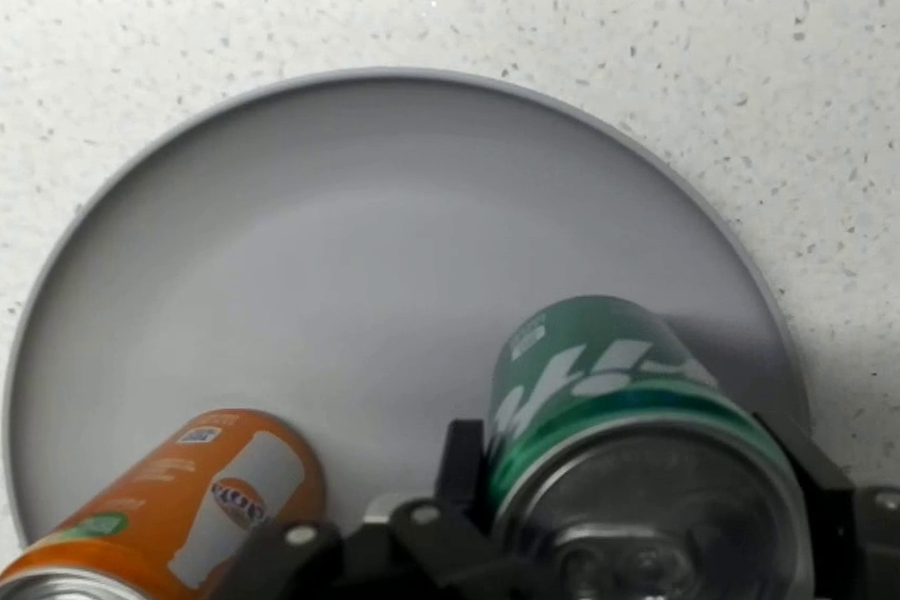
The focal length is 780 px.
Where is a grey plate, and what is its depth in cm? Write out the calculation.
Location: (303, 268)
Edge pixels: (10, 371), (715, 216)
Apparent size = √((715 − 10)² + (371 − 216)²) = 722 px
Real size ≈ 22.5 cm
Depth = focal length × real size / apparent size = 780 × 22.5 / 722 = 24.3 cm
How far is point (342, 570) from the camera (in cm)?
11.7
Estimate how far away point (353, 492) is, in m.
0.272
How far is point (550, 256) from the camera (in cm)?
24.7
